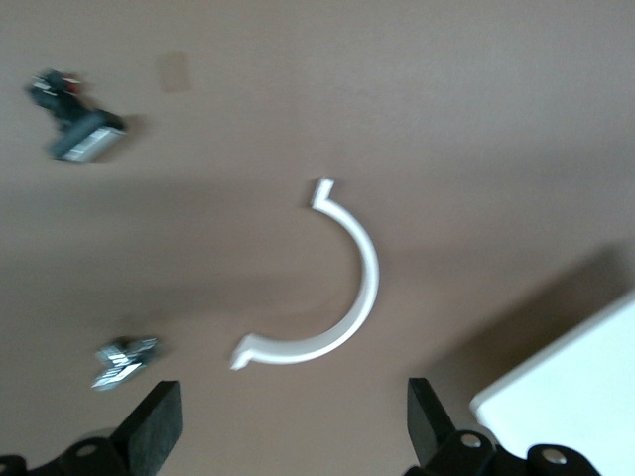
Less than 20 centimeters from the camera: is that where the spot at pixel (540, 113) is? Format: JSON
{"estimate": false}

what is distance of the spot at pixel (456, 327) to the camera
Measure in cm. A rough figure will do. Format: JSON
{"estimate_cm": 40}

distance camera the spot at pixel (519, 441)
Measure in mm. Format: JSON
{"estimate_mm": 351}

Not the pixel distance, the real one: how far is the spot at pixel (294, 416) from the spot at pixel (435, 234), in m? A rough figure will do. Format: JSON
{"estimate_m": 0.24}

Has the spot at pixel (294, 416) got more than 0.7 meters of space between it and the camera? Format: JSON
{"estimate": false}

